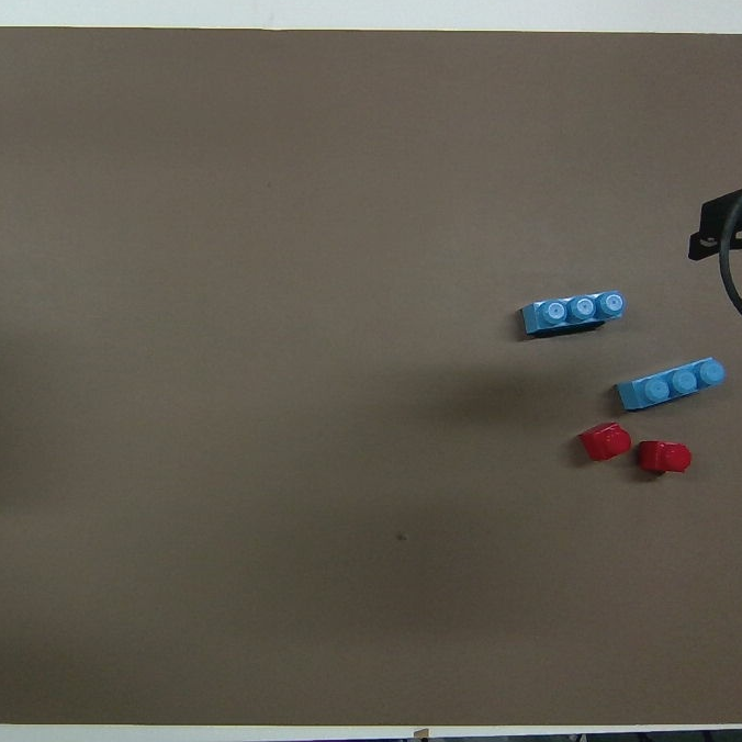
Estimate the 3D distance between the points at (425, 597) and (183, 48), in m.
0.689
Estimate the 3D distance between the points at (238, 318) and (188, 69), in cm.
30.5
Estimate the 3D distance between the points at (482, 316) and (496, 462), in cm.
16.6
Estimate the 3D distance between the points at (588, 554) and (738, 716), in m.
0.227
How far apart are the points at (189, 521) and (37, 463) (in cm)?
18.2
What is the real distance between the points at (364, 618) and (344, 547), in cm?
7.9
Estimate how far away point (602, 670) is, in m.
0.814
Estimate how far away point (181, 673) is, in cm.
81.7
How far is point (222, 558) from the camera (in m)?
0.832
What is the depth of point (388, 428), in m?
0.848
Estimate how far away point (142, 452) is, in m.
0.846
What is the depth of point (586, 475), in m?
0.842
